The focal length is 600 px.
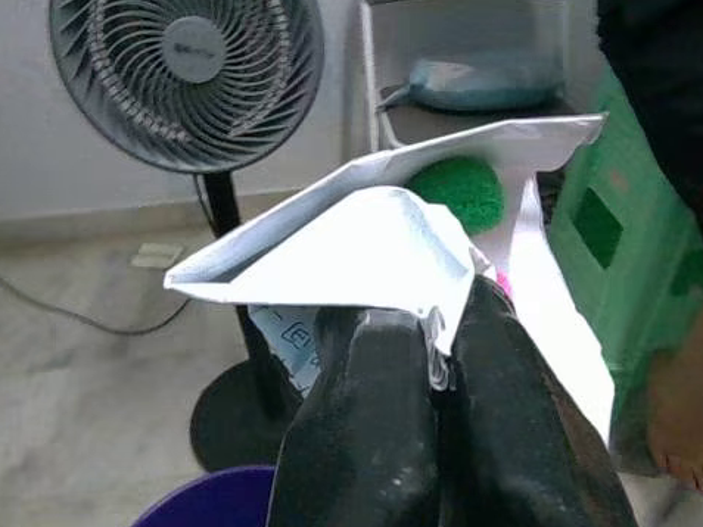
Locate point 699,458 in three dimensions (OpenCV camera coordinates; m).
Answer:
(0.482, 0.271, 0.806)

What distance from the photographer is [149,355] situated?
1.188 metres

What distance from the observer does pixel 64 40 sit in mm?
560

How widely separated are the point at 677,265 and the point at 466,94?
470 mm

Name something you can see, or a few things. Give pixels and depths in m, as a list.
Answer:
- crumpled white wrapper (344, 242): 0.095 m

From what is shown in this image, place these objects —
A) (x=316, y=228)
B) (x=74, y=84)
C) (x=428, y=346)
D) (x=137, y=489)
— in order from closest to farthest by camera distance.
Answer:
(x=428, y=346) < (x=316, y=228) < (x=74, y=84) < (x=137, y=489)

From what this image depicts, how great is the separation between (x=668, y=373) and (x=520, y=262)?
767 mm

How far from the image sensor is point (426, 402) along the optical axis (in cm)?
6.1

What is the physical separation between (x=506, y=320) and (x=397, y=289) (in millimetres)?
15

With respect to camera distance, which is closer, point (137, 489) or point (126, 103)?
point (126, 103)

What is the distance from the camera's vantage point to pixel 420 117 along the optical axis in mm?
1086

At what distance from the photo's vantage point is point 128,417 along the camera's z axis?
3.508 feet

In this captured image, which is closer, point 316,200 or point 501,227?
point 316,200

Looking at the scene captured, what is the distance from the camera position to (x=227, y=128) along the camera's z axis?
63.3cm

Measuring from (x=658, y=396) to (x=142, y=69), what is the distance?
757mm

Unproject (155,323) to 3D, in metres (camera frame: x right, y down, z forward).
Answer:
(-0.407, 0.125, 1.261)

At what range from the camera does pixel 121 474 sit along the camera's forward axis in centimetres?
97.7

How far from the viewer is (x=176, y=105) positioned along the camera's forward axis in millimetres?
610
